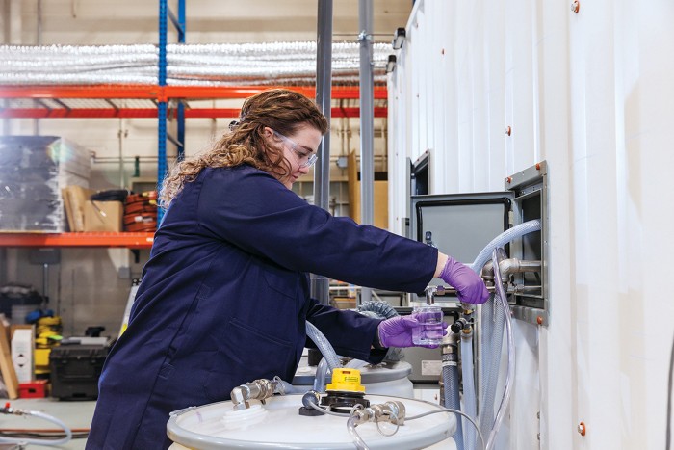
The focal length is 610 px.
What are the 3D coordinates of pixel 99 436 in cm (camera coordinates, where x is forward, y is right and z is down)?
(145, -56, 50)

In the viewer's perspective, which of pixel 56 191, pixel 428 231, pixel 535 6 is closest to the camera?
pixel 535 6

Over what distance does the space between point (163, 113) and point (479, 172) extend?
4.32m

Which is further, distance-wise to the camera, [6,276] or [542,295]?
[6,276]

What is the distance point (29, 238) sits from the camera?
19.0 ft

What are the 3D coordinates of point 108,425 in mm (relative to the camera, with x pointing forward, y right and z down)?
(1445, -542, 475)

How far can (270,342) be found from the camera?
1452 millimetres

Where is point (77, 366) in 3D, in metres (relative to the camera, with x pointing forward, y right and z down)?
(5.52, -2.35, 1.28)

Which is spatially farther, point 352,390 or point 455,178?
point 455,178

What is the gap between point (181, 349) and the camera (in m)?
1.41

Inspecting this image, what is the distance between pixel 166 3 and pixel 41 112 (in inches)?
70.9

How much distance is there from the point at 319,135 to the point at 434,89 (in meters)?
1.43

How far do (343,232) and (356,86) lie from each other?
15.0 ft

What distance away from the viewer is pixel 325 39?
240cm

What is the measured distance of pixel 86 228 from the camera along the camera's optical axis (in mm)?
5875

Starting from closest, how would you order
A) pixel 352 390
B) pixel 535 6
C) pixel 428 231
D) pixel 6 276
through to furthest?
1. pixel 352 390
2. pixel 535 6
3. pixel 428 231
4. pixel 6 276

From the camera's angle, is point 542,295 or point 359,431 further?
point 542,295

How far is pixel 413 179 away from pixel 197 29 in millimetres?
4928

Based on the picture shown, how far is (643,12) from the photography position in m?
0.98

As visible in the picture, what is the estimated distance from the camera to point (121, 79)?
5695mm

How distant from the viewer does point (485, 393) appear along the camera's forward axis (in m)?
1.54

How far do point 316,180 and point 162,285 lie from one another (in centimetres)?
109

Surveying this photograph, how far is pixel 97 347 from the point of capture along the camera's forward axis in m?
5.59
